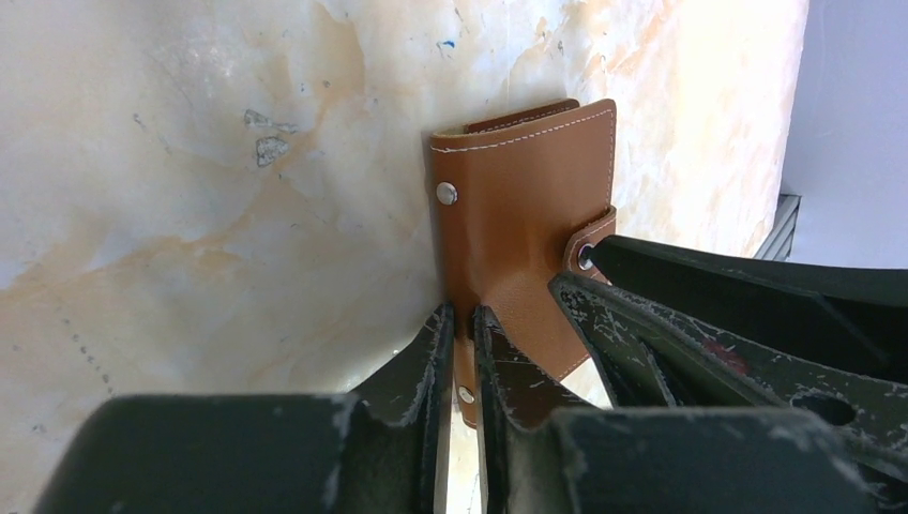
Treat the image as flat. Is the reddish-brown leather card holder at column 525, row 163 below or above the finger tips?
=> In the image, the reddish-brown leather card holder at column 525, row 163 is above the finger tips.
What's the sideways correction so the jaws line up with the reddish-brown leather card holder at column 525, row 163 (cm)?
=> I'd say 2.0 centimetres right.
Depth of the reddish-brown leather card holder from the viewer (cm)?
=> About 14.4 centimetres.
